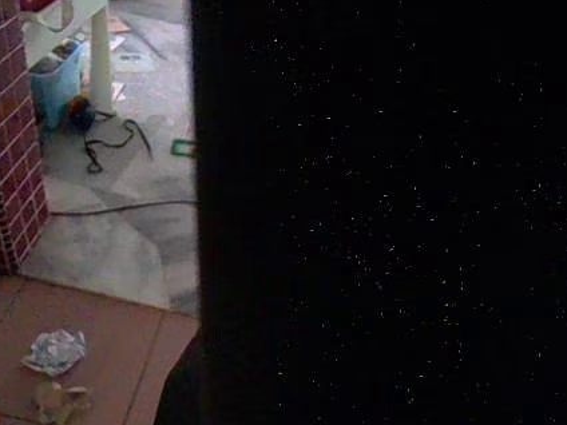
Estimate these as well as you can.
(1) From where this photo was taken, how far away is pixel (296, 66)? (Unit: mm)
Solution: Roughly 53 millimeters
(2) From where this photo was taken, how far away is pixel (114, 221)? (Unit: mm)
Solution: Roughly 1245 millimeters
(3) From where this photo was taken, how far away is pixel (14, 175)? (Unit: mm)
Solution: Roughly 997 millimeters
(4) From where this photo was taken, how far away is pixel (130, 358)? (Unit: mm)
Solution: Roughly 990 millimeters
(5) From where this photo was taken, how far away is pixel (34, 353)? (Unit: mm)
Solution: Roughly 950 millimeters
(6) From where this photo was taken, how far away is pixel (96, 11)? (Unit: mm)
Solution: Roughly 1322 millimeters
